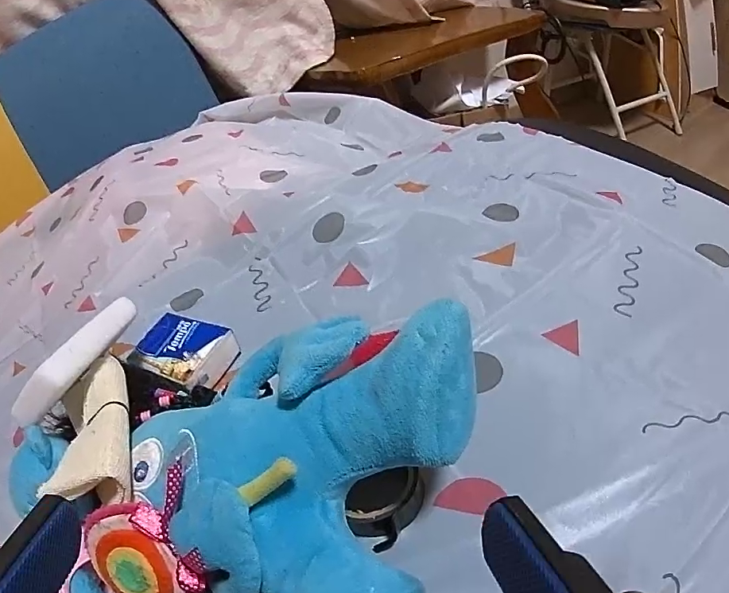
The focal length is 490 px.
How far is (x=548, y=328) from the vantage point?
0.932ft

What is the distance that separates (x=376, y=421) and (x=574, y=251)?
8.93 inches

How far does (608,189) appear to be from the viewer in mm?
376

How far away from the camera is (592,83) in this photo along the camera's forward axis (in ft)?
5.15

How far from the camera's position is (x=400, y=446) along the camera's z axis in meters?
0.17

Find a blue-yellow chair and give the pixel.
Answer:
(13, 132)

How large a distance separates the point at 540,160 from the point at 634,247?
0.15 m

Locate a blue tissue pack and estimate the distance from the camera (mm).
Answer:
(188, 343), 316 mm

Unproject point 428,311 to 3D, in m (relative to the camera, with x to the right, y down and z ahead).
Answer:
(0.025, 0.006, 0.187)

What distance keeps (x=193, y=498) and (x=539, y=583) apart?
13.7 cm

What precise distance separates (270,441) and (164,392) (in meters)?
0.12

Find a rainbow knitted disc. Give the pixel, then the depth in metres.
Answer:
(133, 574), 0.165 metres

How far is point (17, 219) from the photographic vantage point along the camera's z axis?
2.255ft

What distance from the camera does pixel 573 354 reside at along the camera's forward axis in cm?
26.4

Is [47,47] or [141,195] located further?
[47,47]

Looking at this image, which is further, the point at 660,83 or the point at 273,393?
the point at 660,83

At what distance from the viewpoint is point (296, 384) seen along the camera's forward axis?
0.614 ft

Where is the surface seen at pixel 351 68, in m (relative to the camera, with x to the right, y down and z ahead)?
(-0.009, -0.401, 0.793)

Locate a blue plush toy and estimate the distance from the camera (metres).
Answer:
(339, 482), 0.183 metres

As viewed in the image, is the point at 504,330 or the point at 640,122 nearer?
the point at 504,330

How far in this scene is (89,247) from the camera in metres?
0.49

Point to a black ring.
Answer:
(383, 498)

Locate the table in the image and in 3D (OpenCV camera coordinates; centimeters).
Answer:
[610, 315], at (15.4, 0.8, 27.7)
